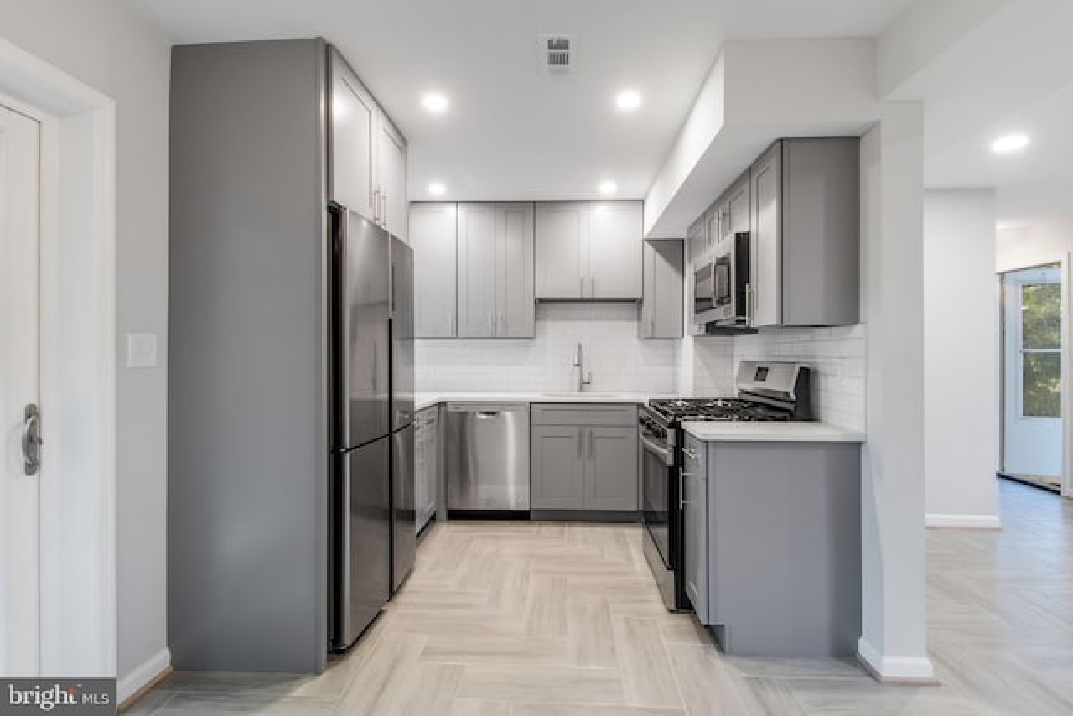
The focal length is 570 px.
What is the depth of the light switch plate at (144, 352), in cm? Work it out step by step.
Edges: (142, 333), (142, 367)
Real span ~ 12.7 cm
Span in the image = 367 - 333 = 34 px
Distance from the camera = focal length * real span / span in the image = 570 * 12.7 / 34 = 212.9 cm
